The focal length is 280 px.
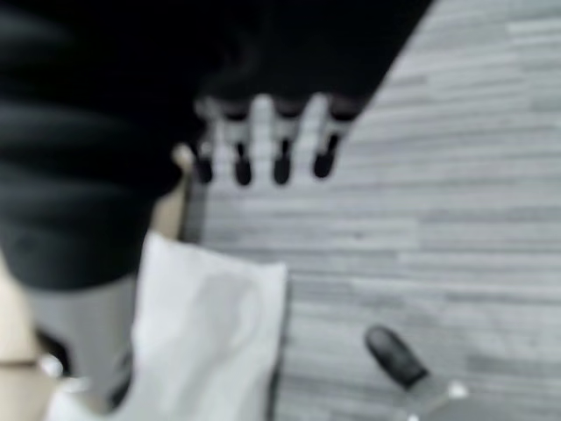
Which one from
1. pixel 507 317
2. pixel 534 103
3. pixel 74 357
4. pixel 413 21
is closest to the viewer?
pixel 413 21

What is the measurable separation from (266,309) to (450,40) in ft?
2.621

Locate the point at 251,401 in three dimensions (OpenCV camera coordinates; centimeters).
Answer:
(-3.0, 32.8, 51.3)

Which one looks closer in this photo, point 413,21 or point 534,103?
point 413,21

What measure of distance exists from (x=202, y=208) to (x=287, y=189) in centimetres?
25.0

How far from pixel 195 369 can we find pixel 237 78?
0.490 m

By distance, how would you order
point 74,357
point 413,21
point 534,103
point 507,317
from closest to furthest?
point 413,21, point 74,357, point 507,317, point 534,103

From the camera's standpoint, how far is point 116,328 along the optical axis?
101mm

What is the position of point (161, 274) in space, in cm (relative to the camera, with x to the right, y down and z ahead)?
(-17.9, 8.5, 46.9)

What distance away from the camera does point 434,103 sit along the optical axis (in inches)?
26.06

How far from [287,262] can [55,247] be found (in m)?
0.589

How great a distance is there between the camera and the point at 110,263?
0.080 meters

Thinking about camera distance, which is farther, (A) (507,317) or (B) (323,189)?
(B) (323,189)

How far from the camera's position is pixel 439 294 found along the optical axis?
0.544 metres

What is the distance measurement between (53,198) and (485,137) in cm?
77.7

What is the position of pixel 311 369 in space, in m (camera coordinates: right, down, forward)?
(0.090, 0.297, 0.566)

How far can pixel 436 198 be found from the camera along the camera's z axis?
0.598 meters

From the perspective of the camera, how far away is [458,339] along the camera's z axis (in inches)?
20.25

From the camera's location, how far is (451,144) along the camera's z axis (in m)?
0.622

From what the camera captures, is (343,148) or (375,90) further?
(343,148)

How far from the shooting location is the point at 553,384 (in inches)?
17.93

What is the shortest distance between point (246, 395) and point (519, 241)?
0.592 m

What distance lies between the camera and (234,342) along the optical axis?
0.521 metres
